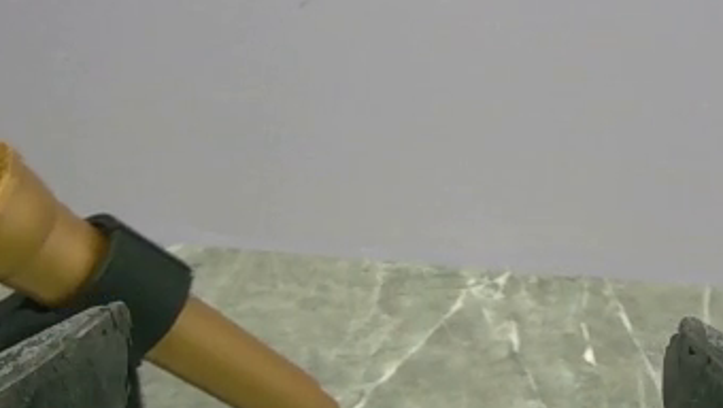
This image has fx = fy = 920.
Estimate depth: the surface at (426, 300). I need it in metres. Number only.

0.716

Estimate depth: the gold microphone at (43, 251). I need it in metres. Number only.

0.331

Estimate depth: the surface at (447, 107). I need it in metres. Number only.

0.668

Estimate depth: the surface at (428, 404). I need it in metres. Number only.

0.636

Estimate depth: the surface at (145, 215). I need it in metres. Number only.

0.727

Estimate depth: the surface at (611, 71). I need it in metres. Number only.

0.647

